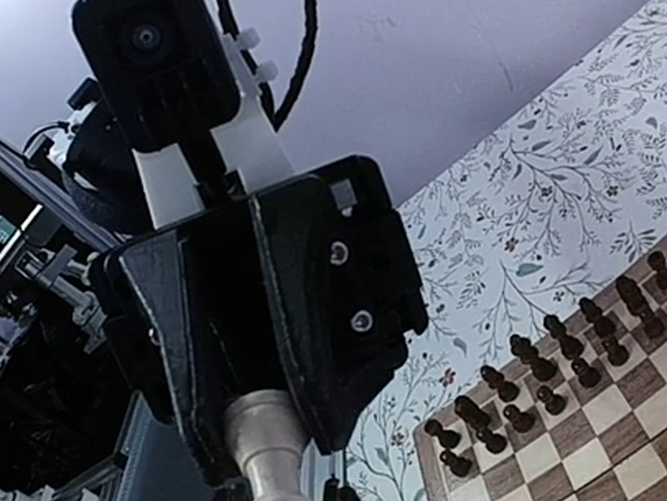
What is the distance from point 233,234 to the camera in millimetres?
164

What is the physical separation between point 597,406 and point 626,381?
0.091 ft

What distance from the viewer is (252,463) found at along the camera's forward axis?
9.8cm

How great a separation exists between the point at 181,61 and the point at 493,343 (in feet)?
1.476

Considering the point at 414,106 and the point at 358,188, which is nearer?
the point at 358,188

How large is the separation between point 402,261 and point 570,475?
26.4 cm

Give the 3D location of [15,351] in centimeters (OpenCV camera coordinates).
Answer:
(-205.5, 68.9, 322.1)

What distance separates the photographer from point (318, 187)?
0.157m

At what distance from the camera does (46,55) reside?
2.381 feet

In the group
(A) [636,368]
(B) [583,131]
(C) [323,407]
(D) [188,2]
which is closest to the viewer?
(C) [323,407]

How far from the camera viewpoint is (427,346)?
0.591 meters

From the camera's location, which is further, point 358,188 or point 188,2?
point 358,188

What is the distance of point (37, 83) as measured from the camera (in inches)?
29.48

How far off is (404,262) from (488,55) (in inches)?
26.75

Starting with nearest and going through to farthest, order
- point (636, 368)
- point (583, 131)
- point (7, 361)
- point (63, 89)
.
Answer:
point (636, 368)
point (583, 131)
point (63, 89)
point (7, 361)

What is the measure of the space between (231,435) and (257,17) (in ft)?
2.354

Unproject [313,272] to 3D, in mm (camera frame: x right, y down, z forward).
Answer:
(-5, 5, 134)

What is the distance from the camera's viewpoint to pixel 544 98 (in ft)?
2.374

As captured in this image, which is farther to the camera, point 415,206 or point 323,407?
point 415,206

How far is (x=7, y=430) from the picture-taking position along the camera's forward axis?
290.6cm

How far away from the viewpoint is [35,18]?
0.692 meters

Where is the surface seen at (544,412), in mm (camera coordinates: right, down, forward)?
(163, 124, 401)

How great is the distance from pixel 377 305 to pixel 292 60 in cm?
65.8
